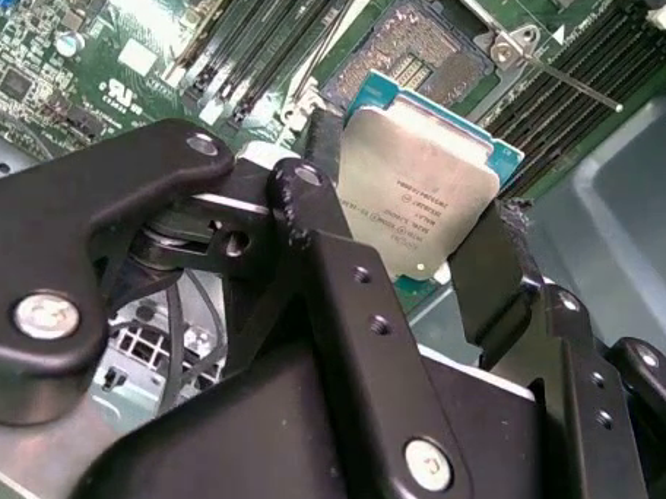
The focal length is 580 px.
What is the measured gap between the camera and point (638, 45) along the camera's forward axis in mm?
231

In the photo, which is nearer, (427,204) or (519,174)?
(427,204)

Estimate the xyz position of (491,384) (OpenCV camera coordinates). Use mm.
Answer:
(25, 21, 90)

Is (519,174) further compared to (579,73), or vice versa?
(519,174)

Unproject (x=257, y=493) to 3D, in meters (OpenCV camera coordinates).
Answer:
(-0.007, 0.024, 0.059)

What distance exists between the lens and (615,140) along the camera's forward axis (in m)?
0.26

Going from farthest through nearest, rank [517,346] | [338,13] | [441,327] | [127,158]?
[441,327]
[338,13]
[517,346]
[127,158]

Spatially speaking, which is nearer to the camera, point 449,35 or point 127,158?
point 127,158

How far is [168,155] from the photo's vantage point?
0.315 ft

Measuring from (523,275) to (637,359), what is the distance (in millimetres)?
28

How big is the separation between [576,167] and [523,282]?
17.0 centimetres

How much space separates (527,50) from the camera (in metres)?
0.24

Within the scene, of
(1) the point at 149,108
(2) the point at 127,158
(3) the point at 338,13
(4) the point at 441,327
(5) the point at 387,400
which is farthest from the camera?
(4) the point at 441,327

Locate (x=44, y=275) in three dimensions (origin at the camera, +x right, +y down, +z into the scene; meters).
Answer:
(-0.032, 0.003, 0.066)

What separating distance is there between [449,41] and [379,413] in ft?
0.68

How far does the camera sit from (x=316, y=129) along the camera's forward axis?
0.13 meters

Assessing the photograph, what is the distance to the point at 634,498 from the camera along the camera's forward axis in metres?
0.07

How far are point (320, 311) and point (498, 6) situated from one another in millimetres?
197

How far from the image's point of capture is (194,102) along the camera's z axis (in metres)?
0.24

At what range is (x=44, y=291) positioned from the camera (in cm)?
6.4

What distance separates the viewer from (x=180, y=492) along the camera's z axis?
5.5 cm

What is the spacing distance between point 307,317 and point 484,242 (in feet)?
0.23

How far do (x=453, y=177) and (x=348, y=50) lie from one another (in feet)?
0.40
